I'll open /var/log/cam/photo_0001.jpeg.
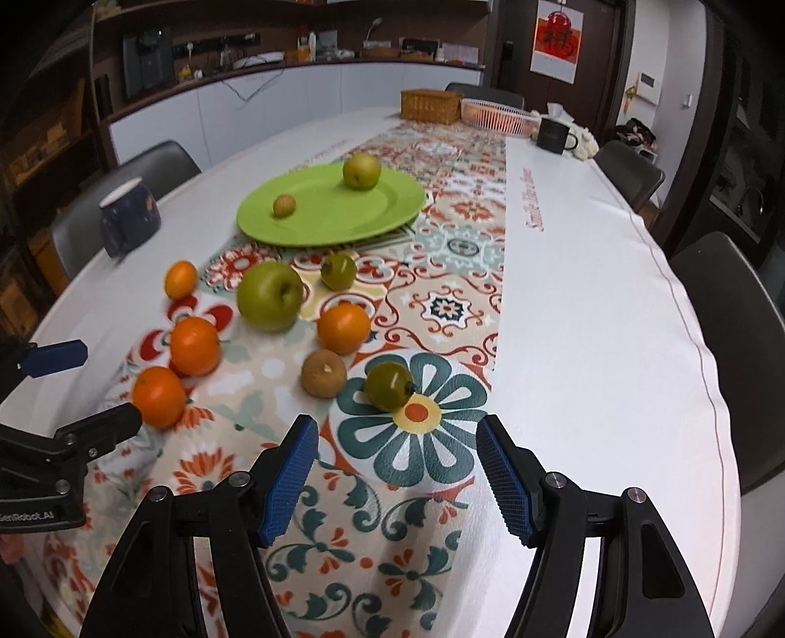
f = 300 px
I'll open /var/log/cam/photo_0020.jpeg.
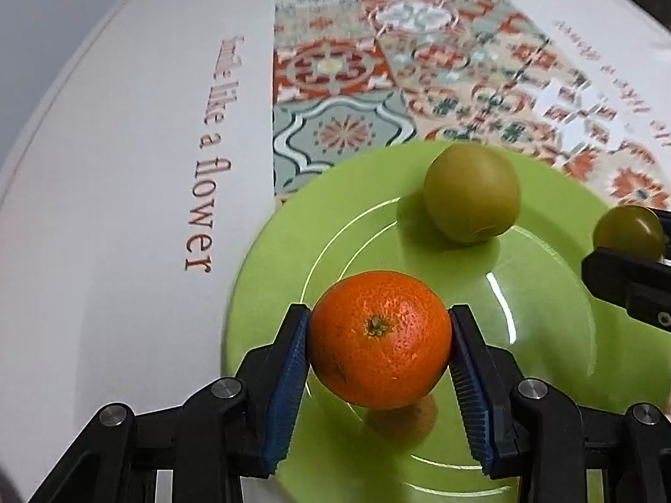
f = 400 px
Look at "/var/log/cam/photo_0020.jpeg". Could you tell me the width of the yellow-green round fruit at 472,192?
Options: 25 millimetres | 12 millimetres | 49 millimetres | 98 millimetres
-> 49 millimetres
